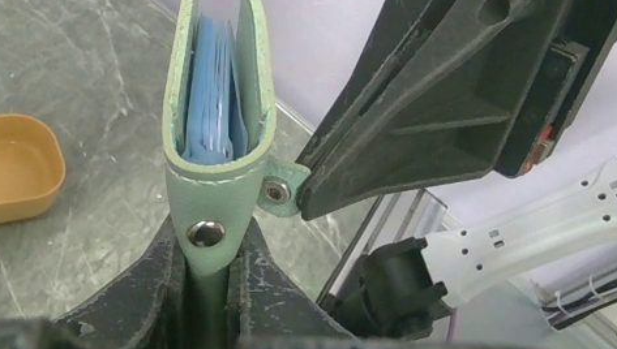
**How far is the spot at pixel (600,24) located from the mustard-yellow oval tray near (17,197)? Answer in millimeters.**
515 mm

**What's the camera's distance to the mustard-yellow oval tray near (17,197)? Answer in millimeters.**
527 mm

**how much further back is the spot at pixel (484,214) compared to the spot at pixel (441,328)
Answer in millimeters.**
123 mm

**How far does the camera sit from the spot at pixel (86,41)? Answer in millimeters.**
703 mm

**Is the spot at pixel (600,24) less than 90 mm from the camera? True or false?**
false

**Depth of the spot at pixel (148,132) from the viewer? Answer in millimeters.**
667 mm

